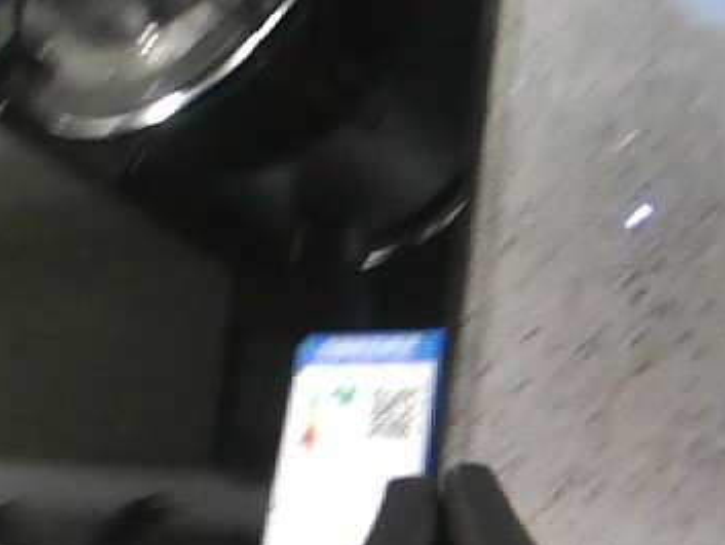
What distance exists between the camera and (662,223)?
23.9 centimetres

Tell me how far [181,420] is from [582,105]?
148mm

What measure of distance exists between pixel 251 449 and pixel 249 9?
0.491 feet

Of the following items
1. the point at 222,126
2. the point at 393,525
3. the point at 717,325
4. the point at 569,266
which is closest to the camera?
the point at 393,525

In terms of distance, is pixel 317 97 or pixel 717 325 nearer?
pixel 717 325

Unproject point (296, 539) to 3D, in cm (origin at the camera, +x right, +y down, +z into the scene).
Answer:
(-1.7, 6.9, 26.1)

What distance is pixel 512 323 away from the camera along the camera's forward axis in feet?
0.832

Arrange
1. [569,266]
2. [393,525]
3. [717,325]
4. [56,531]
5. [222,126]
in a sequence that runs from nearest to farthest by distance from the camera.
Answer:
[393,525] < [717,325] < [569,266] < [56,531] < [222,126]

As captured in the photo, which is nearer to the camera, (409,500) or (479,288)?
(409,500)

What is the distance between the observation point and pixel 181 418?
30.5 centimetres

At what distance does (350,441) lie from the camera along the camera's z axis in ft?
0.862

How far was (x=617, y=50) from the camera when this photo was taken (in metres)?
0.266

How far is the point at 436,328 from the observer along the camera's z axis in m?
0.262

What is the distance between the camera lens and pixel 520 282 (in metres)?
0.256

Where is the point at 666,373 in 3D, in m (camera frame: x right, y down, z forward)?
(0.069, 0.023, 0.225)

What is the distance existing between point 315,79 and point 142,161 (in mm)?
77

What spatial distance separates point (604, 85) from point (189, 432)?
0.507ft

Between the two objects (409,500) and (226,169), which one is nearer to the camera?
(409,500)

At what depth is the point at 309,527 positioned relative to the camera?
26.0 cm

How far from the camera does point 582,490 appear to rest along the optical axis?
8.92 inches

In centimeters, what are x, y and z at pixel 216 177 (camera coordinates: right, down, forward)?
(-4.8, -3.1, 33.9)

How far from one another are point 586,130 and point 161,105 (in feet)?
0.527

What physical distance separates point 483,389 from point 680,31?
0.106 meters
